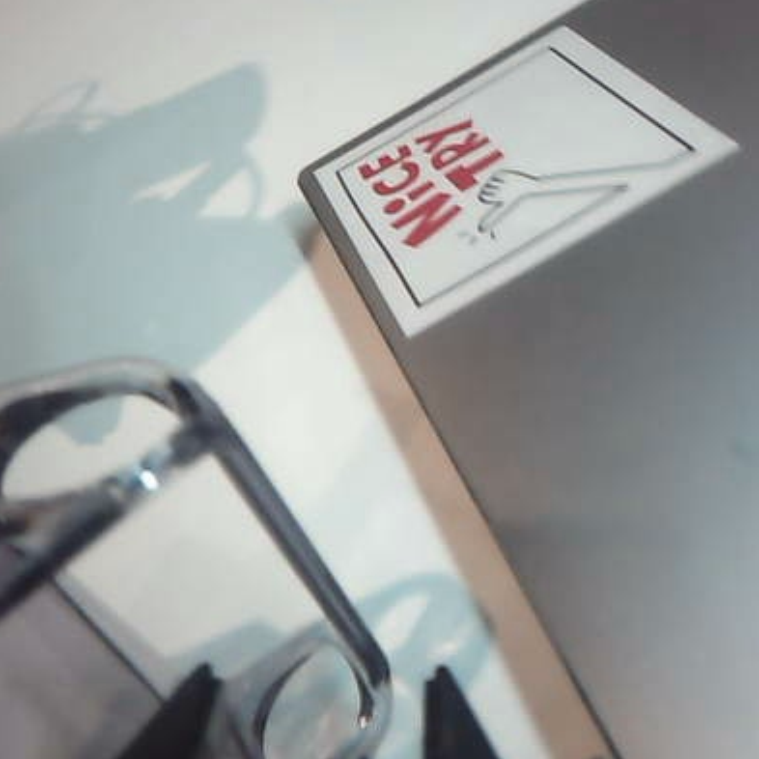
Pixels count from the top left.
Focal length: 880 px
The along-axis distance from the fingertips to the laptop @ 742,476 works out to 6 cm.
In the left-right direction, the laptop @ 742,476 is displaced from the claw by 7 cm right.
